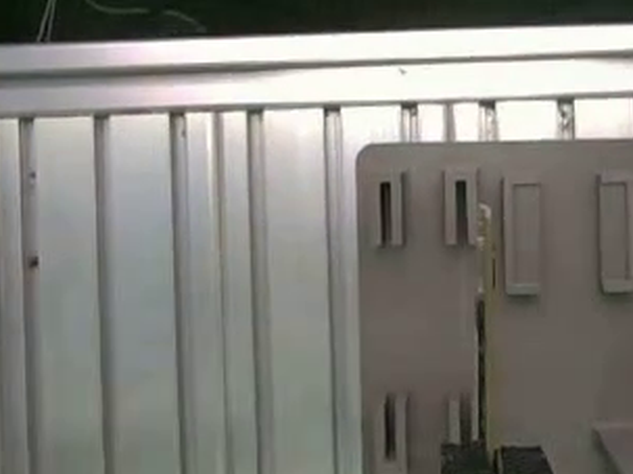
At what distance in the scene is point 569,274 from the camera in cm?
40.4

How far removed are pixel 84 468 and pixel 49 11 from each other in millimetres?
1019

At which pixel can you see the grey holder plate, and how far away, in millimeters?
[567, 381], 409 millimeters

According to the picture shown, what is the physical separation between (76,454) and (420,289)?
19.9cm

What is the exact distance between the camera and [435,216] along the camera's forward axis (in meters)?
0.413

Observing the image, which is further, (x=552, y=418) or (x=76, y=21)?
(x=76, y=21)

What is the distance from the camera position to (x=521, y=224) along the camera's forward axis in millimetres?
397

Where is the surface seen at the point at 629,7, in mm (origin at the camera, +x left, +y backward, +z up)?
(-472, -1177, 346)

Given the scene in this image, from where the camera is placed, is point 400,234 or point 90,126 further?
point 90,126

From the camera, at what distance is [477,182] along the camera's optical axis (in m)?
0.395

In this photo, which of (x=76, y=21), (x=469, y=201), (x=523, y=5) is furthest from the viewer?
(x=76, y=21)

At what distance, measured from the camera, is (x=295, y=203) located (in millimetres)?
432

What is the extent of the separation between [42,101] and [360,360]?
211 millimetres

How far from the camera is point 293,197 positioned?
432 mm

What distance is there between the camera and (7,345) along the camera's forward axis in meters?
0.461

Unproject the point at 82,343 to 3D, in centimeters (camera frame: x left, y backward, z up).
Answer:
(11.9, -45.5, -5.4)

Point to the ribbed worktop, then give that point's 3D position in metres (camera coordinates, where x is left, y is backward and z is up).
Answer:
[151,341], at (0.083, -0.449, -0.053)

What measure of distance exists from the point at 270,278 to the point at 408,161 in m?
0.093

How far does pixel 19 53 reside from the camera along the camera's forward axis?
17.54 inches
